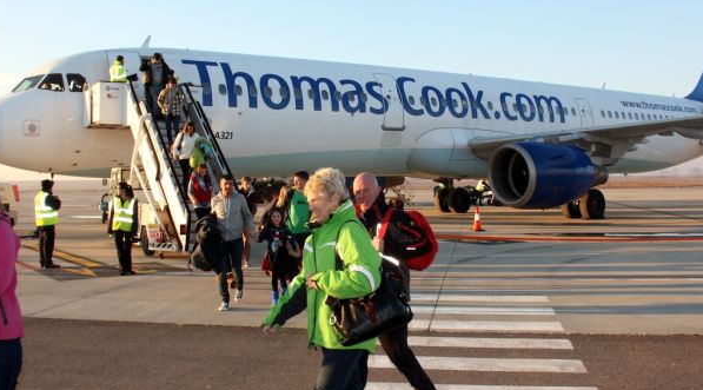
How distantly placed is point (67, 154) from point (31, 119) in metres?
0.95

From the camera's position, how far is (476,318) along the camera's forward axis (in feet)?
25.6

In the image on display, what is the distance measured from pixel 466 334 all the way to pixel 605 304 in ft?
7.41

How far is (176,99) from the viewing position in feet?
44.0

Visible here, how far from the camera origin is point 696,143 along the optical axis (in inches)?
1035

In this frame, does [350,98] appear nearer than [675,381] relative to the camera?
No

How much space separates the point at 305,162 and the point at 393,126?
2659 mm

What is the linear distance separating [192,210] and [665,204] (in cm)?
2665

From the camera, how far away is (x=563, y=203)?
18.1 meters

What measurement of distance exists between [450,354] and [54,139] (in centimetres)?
1033

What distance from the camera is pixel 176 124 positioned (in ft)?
44.8

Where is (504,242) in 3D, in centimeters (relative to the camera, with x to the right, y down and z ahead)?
(308, 95, 1516)

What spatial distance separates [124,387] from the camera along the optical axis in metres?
5.30

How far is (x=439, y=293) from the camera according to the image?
9.23 meters

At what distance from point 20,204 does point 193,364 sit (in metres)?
40.1

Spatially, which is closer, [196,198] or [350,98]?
[196,198]

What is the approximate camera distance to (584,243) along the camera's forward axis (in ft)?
48.6

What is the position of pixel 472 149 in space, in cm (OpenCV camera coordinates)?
(320, -122, 1982)

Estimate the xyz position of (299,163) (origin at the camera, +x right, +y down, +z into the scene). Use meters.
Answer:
(-1.19, -0.73, 16.97)

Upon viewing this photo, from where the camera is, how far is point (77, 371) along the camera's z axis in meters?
5.70

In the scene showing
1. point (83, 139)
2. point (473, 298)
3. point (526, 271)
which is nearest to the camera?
point (473, 298)

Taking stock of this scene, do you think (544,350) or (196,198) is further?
(196,198)

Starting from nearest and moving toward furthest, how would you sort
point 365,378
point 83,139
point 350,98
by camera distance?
1. point 365,378
2. point 83,139
3. point 350,98
